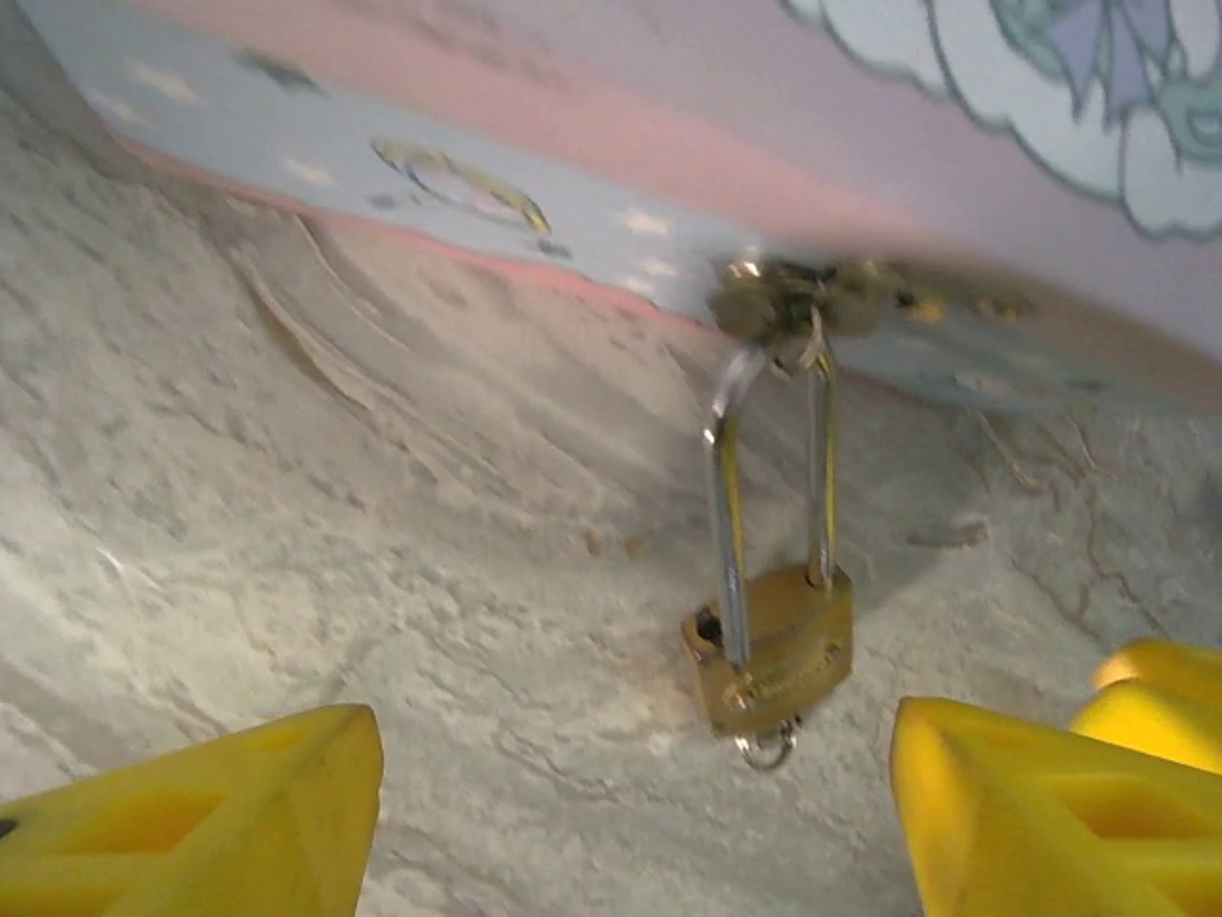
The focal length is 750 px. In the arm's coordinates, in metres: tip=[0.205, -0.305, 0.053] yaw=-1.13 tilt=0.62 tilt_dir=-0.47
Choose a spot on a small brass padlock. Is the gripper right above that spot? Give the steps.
Small brass padlock: pixel (774, 660)
Spot straight below the gripper: (508, 643)
Offset right in the image ≈ 0.047 m
Offset up in the image ≈ -0.007 m
Image right, in the arm's axes = (cos(yaw), sin(yaw)) = (cos(-1.13), sin(-1.13)) = (0.427, -0.904)
Image up, in the arm's axes = (-sin(yaw), cos(yaw)) = (0.904, 0.427)
Move = offset right · image right + offset up · image up = 0.047 · (0.427, -0.904) + (-0.007) · (0.904, 0.427) = (0.014, -0.045) m
Target = tip + move = (0.205, -0.305) + (0.014, -0.045) = (0.219, -0.350) m
Distance to move = √(0.014² + (-0.045)²) = 0.047 m
Lined up (within 0.02 m)? 0.047 ≥ 0.02, so no
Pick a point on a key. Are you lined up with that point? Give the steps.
Key: pixel (766, 742)
Spot straight below the gripper: (508, 643)
Offset right in the image ≈ 0.052 m
Offset up in the image ≈ -0.028 m
Image right, in the arm's axes = (cos(yaw), sin(yaw)) = (cos(-1.13), sin(-1.13)) = (0.427, -0.904)
Image up, in the arm's axes = (-sin(yaw), cos(yaw)) = (0.904, 0.427)
Move = offset right · image right + offset up · image up = 0.052 · (0.427, -0.904) + (-0.028) · (0.904, 0.427) = (-0.003, -0.059) m
Target = tip + move = (0.205, -0.305) + (-0.003, -0.059) = (0.202, -0.364) m
Distance to move = √((-0.003)² + (-0.059)²) = 0.059 m
Lined up (within 0.02 m)? 0.059 ≥ 0.02, so no
